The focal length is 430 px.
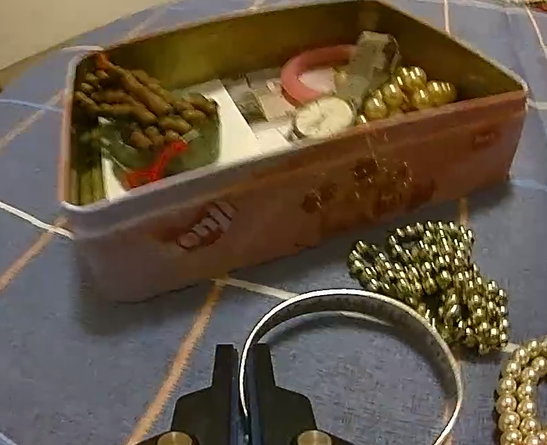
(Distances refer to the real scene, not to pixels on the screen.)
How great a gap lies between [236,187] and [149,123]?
0.077 meters

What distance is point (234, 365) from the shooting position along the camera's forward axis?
0.357 feet

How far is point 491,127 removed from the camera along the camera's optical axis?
0.530ft

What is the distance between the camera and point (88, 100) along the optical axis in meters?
0.204

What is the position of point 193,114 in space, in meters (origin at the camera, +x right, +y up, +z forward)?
(-0.035, 0.049, 0.185)

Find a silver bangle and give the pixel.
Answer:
(372,310)

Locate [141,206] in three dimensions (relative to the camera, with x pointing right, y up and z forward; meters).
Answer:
(-0.041, 0.005, 0.128)

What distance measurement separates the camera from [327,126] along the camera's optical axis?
200 millimetres

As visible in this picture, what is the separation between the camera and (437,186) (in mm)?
172

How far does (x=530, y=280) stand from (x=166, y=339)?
14.1cm

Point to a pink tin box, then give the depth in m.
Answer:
[302,212], 0.154 m

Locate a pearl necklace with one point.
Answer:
(525, 407)

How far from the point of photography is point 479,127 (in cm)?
16.0

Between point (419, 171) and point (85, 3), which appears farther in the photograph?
point (85, 3)

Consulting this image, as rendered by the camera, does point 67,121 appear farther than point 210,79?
No

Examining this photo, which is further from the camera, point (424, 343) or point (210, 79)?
point (210, 79)

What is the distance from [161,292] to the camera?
15.5cm

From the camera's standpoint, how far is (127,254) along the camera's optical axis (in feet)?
0.451

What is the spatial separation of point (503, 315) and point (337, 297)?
0.060 meters

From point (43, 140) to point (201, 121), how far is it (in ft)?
0.381
